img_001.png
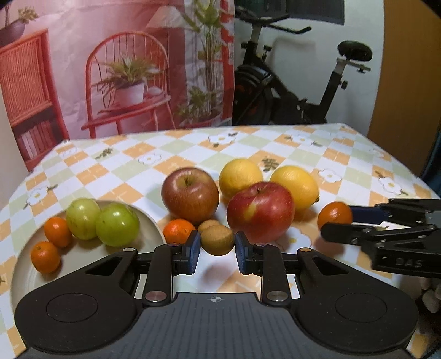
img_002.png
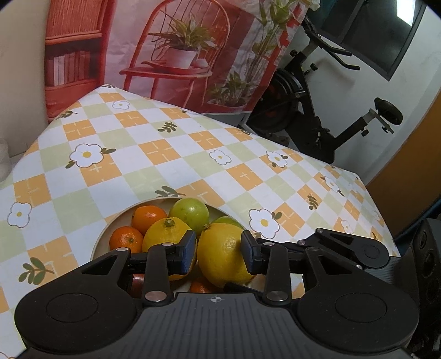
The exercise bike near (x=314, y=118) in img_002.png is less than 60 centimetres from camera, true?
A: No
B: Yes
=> A
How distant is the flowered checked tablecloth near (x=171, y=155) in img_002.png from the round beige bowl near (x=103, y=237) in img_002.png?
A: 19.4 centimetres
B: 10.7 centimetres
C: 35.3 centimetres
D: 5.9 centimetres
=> A
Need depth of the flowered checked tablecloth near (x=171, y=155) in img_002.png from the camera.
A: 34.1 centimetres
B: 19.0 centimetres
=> A
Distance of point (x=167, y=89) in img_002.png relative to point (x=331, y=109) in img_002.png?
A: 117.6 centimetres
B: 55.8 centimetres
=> A
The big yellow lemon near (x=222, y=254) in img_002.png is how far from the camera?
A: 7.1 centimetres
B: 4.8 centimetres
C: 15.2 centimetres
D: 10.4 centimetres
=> C
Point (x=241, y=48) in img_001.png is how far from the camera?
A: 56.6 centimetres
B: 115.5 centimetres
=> B
